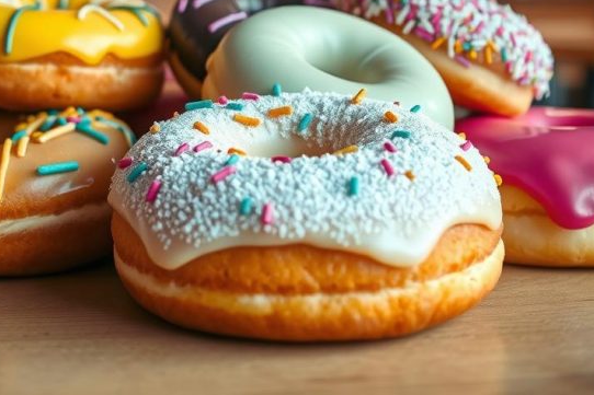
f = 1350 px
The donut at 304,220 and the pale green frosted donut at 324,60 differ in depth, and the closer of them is the donut.
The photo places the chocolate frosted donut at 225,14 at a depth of 48 centimetres.
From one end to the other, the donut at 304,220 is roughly 10 centimetres.
